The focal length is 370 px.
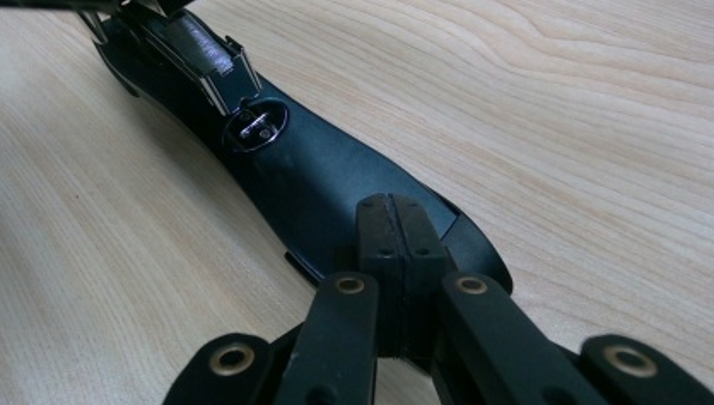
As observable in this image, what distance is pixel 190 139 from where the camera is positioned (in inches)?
6.72

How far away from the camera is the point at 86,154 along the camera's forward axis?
0.176m

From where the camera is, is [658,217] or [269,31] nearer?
[658,217]

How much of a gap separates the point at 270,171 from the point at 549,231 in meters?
0.102

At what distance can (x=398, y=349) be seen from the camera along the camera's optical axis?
7.6cm

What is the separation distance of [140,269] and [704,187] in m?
0.203

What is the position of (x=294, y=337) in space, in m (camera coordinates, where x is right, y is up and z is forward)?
(-0.011, -0.023, 0.063)

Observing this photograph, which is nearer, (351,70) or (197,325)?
(197,325)

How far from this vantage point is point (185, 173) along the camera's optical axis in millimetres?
161

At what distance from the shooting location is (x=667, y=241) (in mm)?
119

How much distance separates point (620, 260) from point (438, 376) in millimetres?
84

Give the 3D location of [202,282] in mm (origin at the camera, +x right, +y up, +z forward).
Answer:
(-56, -29, 134)

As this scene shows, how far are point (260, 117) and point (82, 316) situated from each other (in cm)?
9.8

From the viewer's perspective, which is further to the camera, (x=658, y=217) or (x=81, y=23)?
(x=81, y=23)

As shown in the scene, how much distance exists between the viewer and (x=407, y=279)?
73 mm

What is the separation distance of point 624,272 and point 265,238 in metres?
0.121

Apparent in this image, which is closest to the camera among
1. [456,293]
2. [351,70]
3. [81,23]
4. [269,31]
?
[456,293]

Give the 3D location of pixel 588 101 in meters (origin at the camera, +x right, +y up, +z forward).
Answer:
(0.094, 0.041, 0.150)

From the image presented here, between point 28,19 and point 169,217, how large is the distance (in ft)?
0.718

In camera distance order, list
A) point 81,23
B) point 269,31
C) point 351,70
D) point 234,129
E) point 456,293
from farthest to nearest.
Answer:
point 81,23, point 269,31, point 351,70, point 234,129, point 456,293

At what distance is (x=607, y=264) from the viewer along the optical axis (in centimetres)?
11.8

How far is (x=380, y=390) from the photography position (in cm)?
10.4

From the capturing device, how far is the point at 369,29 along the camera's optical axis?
192mm
